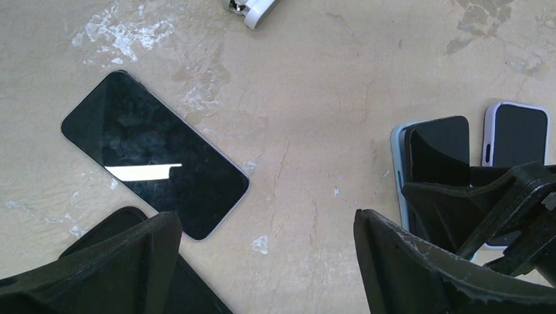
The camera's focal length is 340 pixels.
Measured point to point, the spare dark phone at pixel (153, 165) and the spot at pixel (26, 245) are 4.5 inches apart.
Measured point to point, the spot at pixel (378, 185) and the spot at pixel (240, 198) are 5.2 inches apart.
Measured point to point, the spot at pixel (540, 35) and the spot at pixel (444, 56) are 4.9 inches apart.
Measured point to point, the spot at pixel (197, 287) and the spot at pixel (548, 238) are 9.9 inches apart.
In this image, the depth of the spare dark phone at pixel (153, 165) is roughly 10.7 inches.
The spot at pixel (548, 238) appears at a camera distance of 7.3 inches.
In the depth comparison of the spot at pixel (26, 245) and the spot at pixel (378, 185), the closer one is the spot at pixel (26, 245).
